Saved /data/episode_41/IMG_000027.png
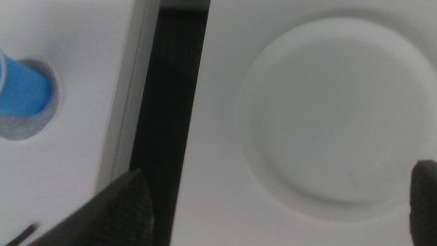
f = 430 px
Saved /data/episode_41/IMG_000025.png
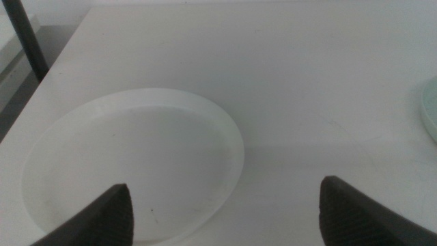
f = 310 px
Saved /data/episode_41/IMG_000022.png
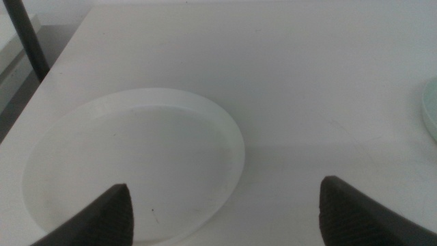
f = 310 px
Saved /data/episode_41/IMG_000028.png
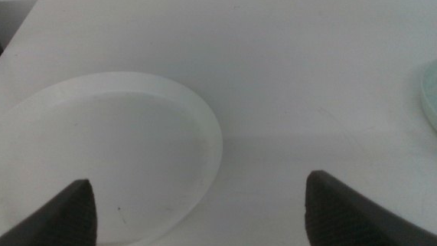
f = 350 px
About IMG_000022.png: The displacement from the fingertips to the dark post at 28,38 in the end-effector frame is 9.2 in left, 1.1 in up and 11.4 in forward.
